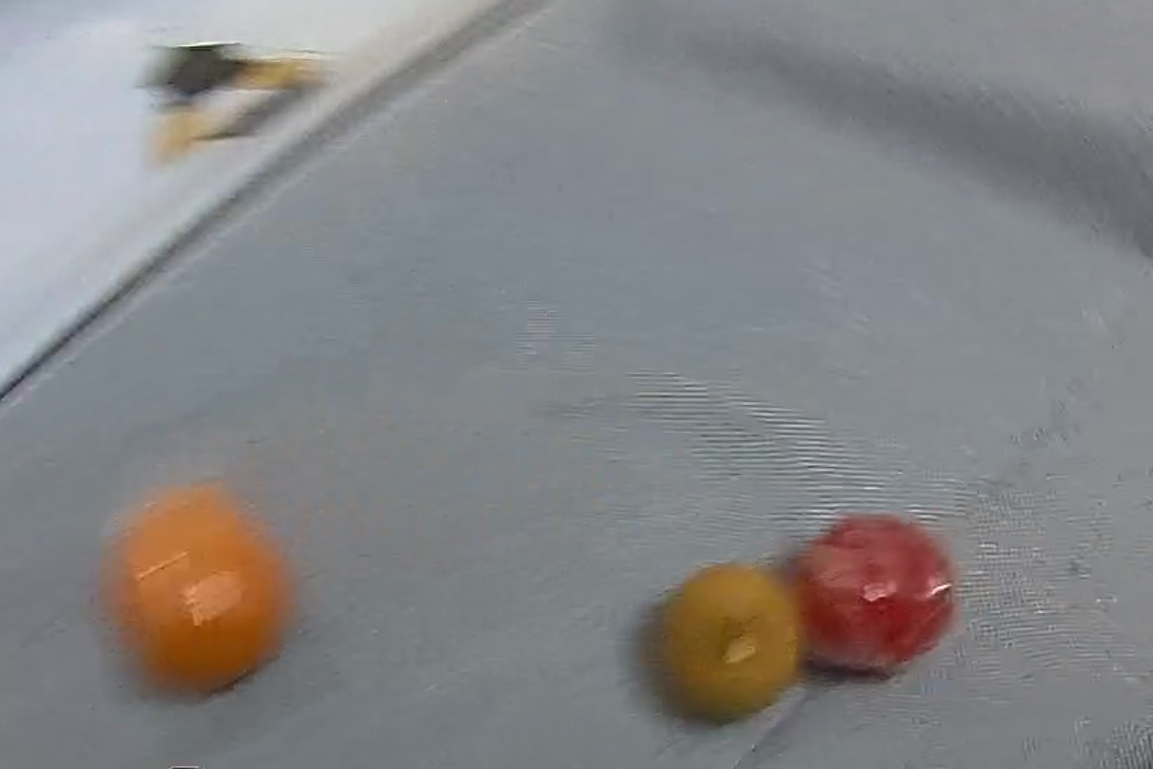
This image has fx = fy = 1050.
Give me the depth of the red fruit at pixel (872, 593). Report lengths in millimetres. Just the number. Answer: 180
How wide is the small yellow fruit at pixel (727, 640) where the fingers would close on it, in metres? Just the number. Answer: 0.027
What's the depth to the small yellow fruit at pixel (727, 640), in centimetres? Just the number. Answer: 18.0
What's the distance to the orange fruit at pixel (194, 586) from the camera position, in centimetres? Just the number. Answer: 18.0
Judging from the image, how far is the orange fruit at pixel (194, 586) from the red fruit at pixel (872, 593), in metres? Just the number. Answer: 0.121
